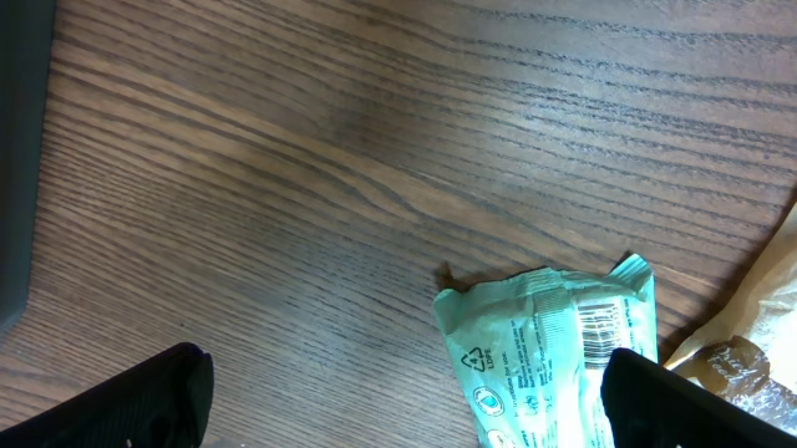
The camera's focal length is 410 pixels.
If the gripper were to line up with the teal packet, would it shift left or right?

Right.

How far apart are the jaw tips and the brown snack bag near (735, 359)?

13.1 cm.

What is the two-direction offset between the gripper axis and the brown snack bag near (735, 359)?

12.1 cm to the right, then 3.4 cm down.

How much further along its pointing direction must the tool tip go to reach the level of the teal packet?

4.4 cm.

